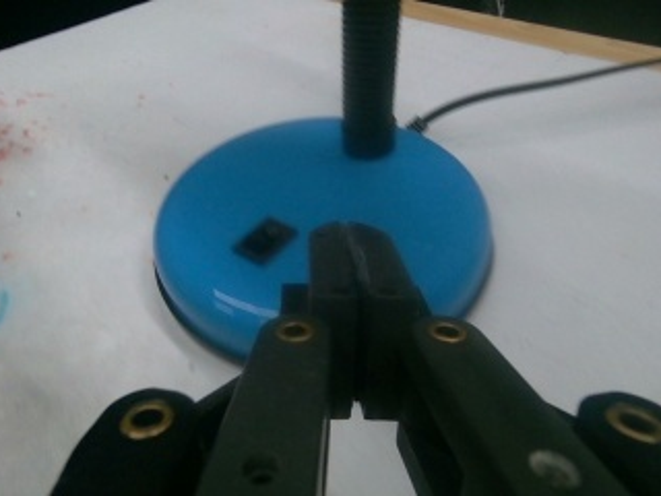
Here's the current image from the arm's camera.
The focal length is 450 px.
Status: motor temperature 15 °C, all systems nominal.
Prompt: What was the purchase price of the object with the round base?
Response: The photo cannot show this.

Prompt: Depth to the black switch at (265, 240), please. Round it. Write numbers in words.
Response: sixteen centimetres

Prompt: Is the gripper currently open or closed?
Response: The gripper is closed, with its fingertips together.

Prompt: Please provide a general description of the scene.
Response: A round, glossy blue base with a black switch and a dark, ridged upright stem stands on a white surface, with a dark cord extending behind it. The black jaws of a gripper are in the foreground, pressed together. Reddish marks are visible on the surface at the left.

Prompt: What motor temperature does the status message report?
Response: 15 °C

